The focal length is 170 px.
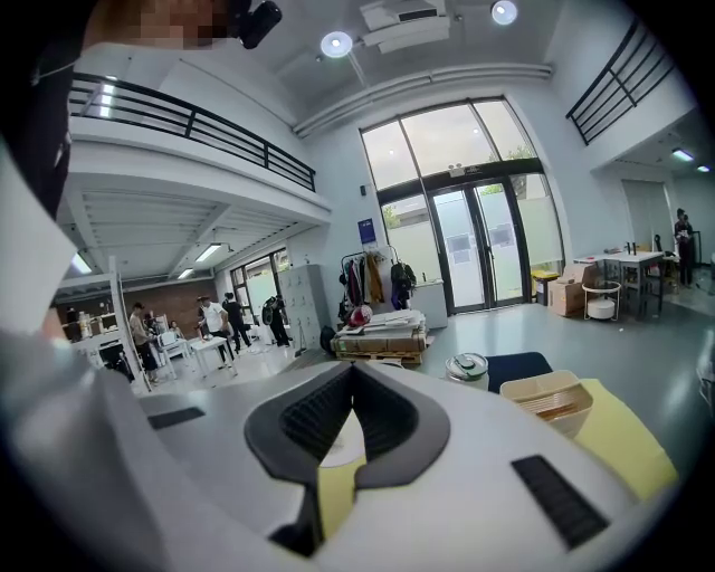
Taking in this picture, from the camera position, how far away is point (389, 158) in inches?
120.37

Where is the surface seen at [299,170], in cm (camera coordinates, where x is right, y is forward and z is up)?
(-120.5, 304.5, 234.5)

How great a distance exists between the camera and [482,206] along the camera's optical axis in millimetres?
2564

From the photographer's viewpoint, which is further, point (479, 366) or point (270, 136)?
point (270, 136)

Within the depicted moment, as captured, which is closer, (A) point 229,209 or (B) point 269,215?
(A) point 229,209

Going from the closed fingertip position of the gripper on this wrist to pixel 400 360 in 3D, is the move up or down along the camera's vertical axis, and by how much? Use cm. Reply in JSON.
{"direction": "down", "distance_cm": 87.8}

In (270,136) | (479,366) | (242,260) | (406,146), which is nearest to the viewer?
(479,366)

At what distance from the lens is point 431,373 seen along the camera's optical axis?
5.252ft

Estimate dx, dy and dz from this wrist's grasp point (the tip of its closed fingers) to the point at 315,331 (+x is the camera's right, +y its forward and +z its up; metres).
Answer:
(-0.866, 3.263, -0.957)

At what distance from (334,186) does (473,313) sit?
3.804 metres

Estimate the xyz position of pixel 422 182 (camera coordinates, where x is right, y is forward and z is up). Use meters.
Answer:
(1.263, 2.879, 1.942)

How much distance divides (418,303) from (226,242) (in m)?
4.420

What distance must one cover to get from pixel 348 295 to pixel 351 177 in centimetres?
243.7

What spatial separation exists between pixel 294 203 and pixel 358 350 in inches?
95.73

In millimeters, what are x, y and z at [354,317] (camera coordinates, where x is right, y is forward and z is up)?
(-43, 2365, -501)

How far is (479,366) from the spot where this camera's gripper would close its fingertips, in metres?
0.320

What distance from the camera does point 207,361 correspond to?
322.5cm

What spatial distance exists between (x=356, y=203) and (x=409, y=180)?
1159 mm

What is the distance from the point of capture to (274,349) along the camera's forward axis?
3790 millimetres

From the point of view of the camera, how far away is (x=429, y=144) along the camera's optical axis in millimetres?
2715

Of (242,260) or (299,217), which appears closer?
(299,217)

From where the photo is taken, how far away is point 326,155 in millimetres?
3306

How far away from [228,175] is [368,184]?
2.443m

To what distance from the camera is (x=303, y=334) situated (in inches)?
137.75

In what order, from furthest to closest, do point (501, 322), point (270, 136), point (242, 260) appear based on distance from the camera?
point (242, 260), point (270, 136), point (501, 322)

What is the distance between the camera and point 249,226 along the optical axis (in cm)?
314.6

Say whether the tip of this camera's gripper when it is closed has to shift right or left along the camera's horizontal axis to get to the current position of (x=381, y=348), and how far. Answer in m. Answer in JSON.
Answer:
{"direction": "right", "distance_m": 0.308}
